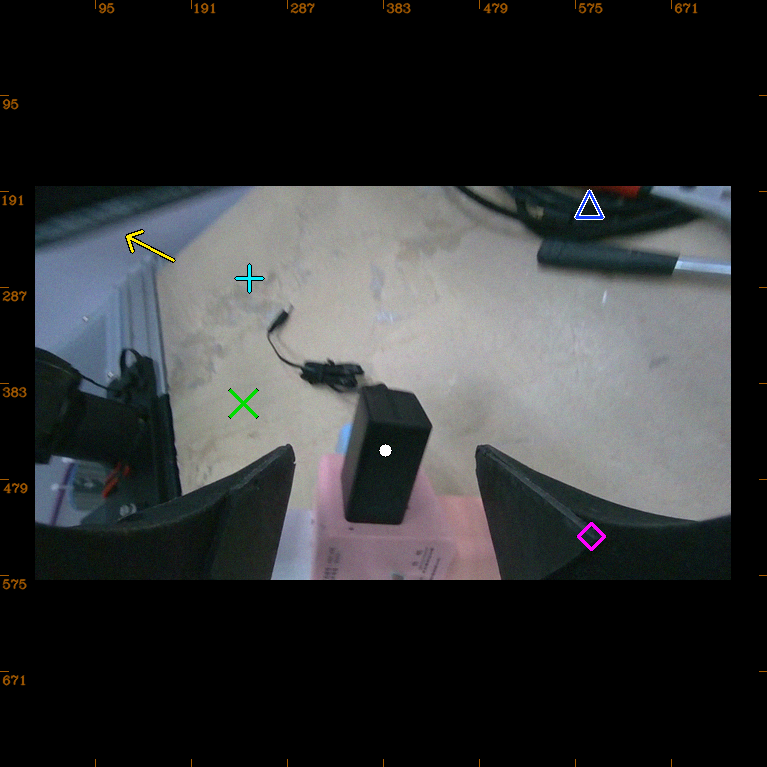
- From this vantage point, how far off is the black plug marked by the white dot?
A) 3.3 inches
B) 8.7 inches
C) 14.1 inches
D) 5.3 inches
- D) 5.3 inches
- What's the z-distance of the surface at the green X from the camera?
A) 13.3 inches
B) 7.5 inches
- A) 13.3 inches
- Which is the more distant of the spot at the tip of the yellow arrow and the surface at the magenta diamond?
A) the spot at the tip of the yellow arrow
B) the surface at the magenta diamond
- A) the spot at the tip of the yellow arrow
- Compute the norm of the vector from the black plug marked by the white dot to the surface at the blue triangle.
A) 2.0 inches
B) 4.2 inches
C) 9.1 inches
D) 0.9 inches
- C) 9.1 inches
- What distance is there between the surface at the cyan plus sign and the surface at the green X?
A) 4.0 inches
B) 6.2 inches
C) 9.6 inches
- B) 6.2 inches
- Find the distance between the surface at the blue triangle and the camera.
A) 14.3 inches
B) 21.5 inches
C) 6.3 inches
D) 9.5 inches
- D) 9.5 inches
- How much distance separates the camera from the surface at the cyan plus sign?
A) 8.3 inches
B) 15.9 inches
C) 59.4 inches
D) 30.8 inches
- B) 15.9 inches
